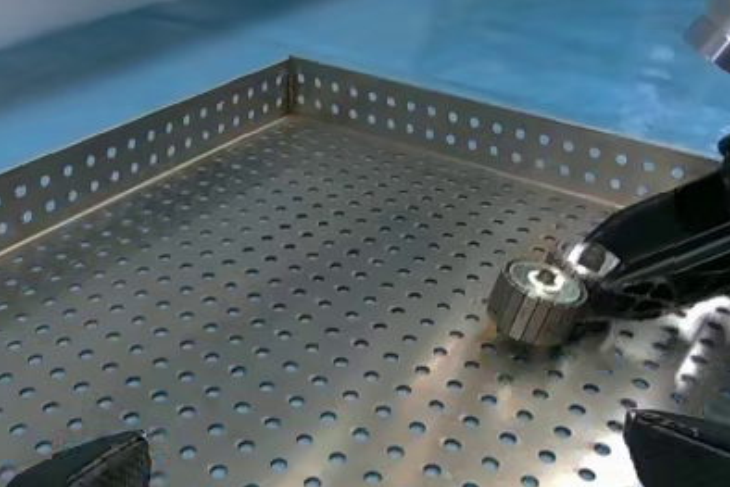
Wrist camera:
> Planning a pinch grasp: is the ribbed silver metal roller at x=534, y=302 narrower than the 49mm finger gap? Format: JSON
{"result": true}
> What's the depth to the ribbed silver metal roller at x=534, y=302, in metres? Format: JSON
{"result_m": 0.294}
